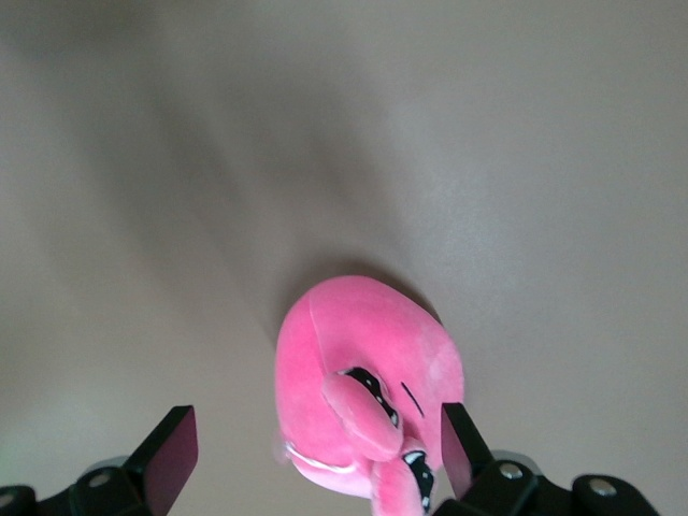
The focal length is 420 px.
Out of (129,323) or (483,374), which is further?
(129,323)

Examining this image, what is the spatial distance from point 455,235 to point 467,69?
147mm

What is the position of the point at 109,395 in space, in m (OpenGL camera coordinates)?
(-0.270, -0.154, -0.470)

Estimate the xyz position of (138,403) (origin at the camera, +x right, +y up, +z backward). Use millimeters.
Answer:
(-236, -163, -468)

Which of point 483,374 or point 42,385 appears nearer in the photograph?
point 483,374

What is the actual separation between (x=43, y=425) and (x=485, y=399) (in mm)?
507

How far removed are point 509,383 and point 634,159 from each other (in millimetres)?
236

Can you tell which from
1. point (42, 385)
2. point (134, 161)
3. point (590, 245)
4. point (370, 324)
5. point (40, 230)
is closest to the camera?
point (370, 324)

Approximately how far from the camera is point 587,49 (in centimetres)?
34.8

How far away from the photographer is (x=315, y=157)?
391 mm

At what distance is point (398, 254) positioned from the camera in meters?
0.401

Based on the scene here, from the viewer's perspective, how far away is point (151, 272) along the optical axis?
43.3 cm

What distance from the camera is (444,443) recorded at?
142 millimetres

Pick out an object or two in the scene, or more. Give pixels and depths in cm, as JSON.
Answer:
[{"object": "plush", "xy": [366, 398], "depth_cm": 25.0}]

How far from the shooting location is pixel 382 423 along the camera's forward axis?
0.245m

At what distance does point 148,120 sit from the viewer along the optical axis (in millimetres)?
401

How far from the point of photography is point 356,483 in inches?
11.40

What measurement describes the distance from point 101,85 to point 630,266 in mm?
528
